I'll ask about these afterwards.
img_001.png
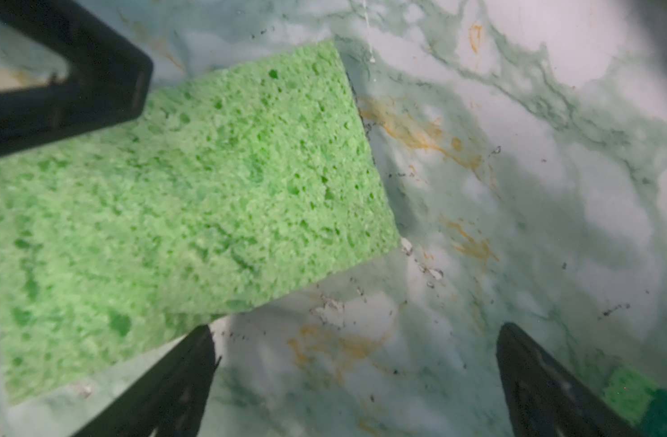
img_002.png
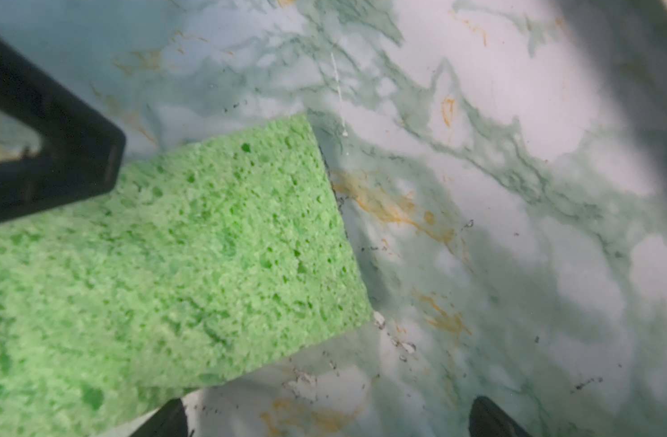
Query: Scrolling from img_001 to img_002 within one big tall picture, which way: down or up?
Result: up
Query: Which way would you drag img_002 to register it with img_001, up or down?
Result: up
